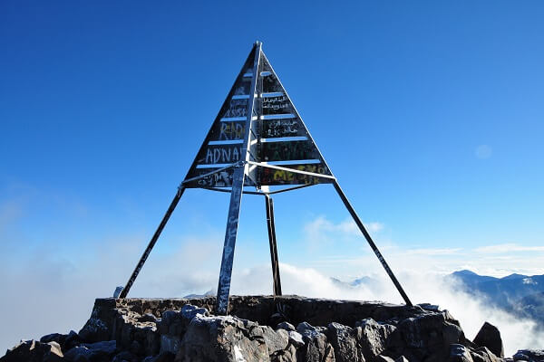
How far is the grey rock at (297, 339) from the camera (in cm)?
516.8
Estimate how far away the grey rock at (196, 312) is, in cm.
545.7
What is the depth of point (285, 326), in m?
5.773
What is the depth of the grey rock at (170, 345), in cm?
534.8
